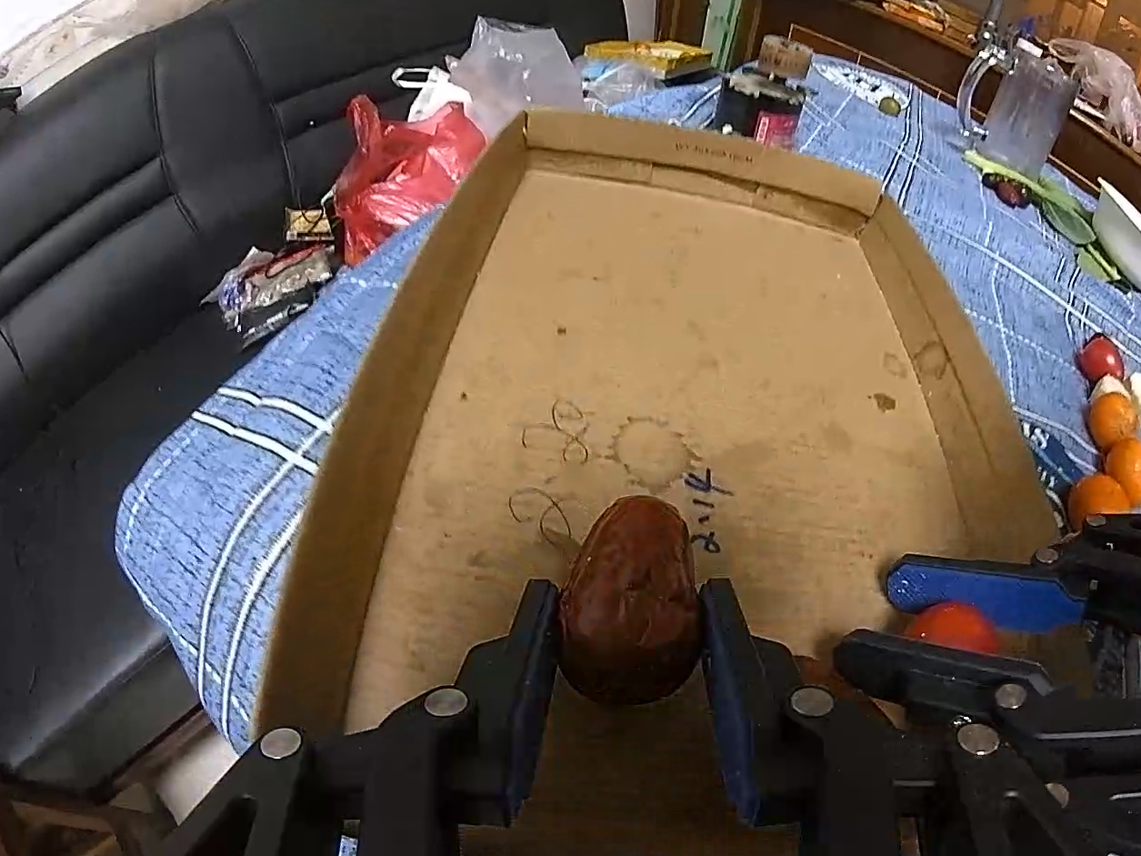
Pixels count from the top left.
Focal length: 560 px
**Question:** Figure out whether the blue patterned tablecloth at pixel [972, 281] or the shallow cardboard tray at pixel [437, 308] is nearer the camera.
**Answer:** shallow cardboard tray

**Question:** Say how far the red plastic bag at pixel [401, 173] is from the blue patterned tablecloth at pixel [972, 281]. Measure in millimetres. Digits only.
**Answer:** 645

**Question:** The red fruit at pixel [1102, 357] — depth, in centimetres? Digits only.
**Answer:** 24.1

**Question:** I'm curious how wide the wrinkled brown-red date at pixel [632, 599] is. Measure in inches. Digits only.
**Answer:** 1.1

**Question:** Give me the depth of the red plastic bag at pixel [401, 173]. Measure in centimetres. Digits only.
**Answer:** 61.0

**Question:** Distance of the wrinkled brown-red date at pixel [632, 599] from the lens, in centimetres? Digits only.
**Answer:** 10.2

